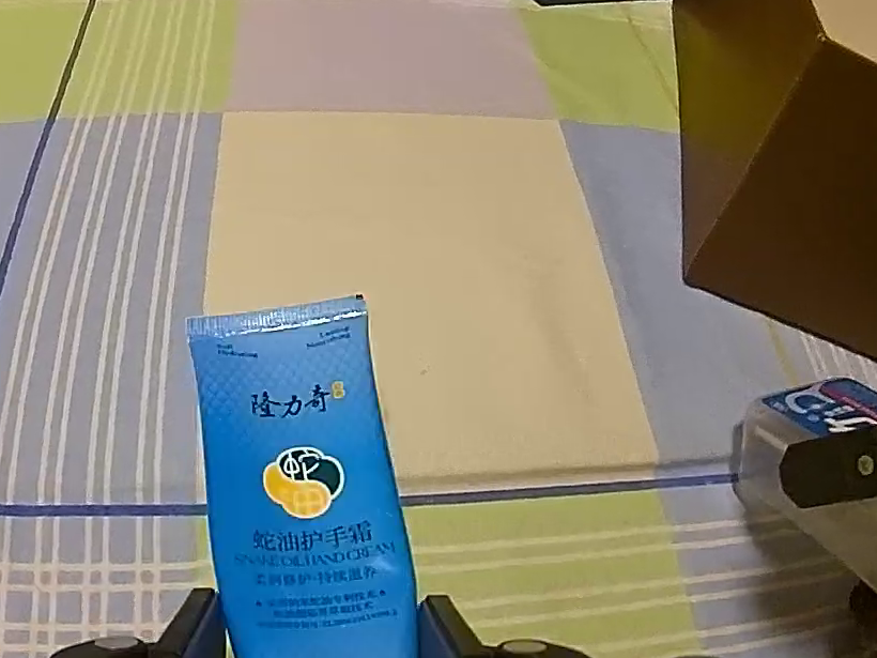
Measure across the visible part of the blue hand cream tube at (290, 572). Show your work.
Actual size ≈ 4.0 cm
Opposite edges: (217, 582), (409, 557)
Size in the image = √((409 − 217)² + (582 − 557)²) = 194 px
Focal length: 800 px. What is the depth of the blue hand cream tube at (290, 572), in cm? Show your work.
Distance = focal length × actual size ÷ size in the image = 800 × 4.0 ÷ 194 = 16.5 cm
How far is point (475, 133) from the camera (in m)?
0.318
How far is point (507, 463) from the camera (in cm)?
24.1
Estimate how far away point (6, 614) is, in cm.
20.5
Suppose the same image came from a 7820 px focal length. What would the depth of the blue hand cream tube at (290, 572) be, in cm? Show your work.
Distance = focal length × actual size ÷ size in the image = 7820 × 4.0 ÷ 194 = 161.2 cm
